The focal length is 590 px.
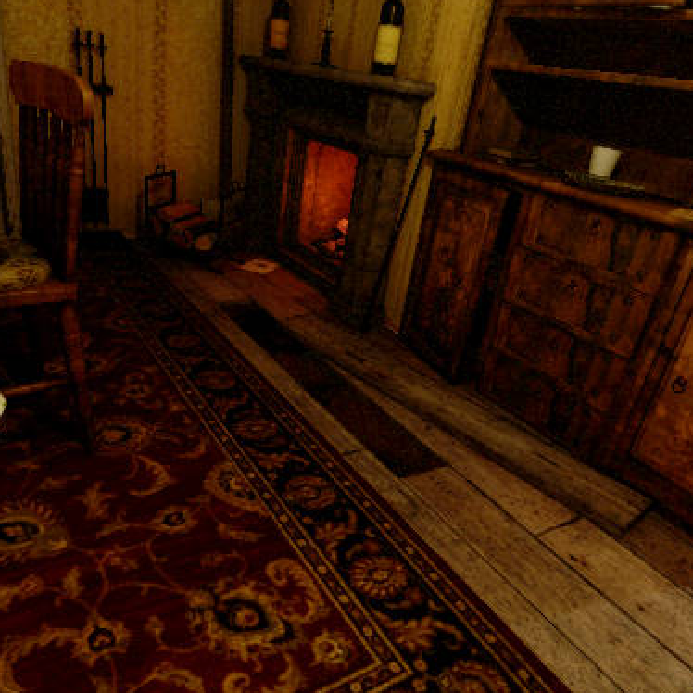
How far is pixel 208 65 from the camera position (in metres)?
3.91

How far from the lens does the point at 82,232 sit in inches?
152

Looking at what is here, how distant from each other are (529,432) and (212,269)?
7.29 ft

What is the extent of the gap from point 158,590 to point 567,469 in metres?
1.49

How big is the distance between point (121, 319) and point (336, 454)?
4.58ft

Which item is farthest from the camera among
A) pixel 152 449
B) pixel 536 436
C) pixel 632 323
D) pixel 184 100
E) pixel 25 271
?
pixel 184 100

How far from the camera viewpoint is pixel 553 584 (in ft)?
5.53

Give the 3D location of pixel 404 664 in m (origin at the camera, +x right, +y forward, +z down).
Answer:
(0.14, 1.35, 0.75)

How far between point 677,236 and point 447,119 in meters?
1.26

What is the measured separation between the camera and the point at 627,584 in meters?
1.73

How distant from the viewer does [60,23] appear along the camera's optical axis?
338 centimetres

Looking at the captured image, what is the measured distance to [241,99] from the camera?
4112 millimetres

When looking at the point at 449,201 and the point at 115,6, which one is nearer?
the point at 449,201

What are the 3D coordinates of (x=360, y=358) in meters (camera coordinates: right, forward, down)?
(0.06, 2.78, 0.06)

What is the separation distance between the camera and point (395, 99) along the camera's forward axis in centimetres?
283

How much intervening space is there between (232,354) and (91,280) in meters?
1.12

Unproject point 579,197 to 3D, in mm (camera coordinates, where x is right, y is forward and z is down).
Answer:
(844, 2211, -538)

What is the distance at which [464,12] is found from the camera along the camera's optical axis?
105 inches

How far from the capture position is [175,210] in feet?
12.5

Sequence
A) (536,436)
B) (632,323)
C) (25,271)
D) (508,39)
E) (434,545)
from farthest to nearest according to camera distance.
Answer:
(508,39) > (536,436) > (632,323) > (434,545) > (25,271)

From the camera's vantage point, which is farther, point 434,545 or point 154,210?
point 154,210

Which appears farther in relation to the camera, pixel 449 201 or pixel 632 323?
pixel 449 201

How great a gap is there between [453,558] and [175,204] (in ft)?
9.81
